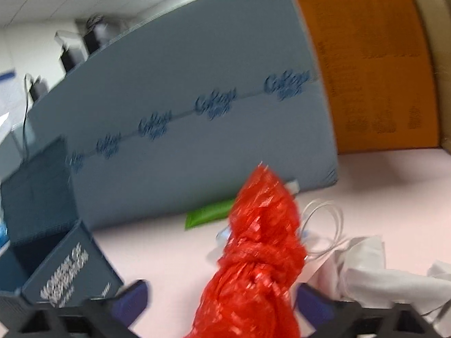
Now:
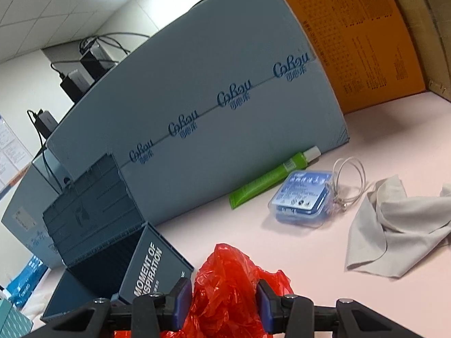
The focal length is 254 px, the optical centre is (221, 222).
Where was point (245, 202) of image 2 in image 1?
[200, 226]
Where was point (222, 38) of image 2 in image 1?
[216, 37]
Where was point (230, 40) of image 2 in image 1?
[224, 40]
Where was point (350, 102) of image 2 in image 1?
[350, 141]
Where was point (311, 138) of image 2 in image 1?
[292, 170]
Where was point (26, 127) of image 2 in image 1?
hidden
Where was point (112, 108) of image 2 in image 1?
[90, 91]
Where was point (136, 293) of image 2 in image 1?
[42, 295]
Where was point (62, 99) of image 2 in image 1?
hidden
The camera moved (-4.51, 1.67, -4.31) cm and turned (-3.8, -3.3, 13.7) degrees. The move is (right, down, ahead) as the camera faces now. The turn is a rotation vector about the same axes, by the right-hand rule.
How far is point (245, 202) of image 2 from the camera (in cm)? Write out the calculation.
Match in image 1: (200, 226)
Lens distortion: small
With the camera's turn undone = (200, 226) rotated by (3.8, 3.3, -13.7) degrees = (214, 212)
Disparity in x = 214 - 245 = -31 px
Pixels from centre = 214 - 221 = -7 px
Depth = (focal length × move right - pixels from centre × move ahead) / disparity = (254 × (-4.51) - (-7) × (-4.31)) / (-31) = (-1145.54 - 30.17) / (-31) = -1175.71 / (-31) = 37.9 cm
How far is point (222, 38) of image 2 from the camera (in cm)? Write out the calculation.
Match in image 1: (216, 37)
Lens distortion: too large to triangulate
Depth ≈ 26.3 cm
